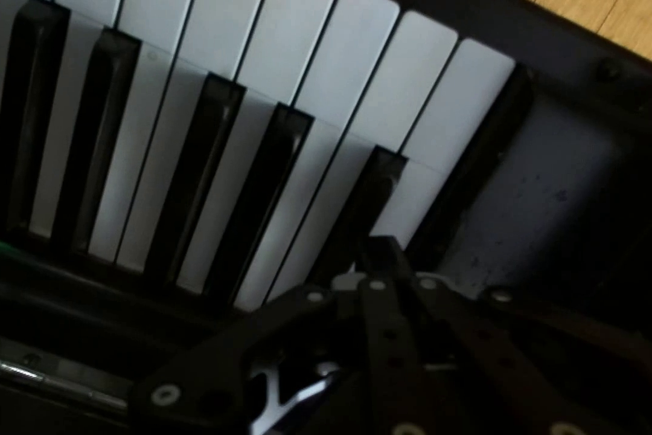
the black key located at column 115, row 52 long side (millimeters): 97
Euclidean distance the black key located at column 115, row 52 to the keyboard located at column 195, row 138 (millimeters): 42
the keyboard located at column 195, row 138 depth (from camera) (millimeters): 178
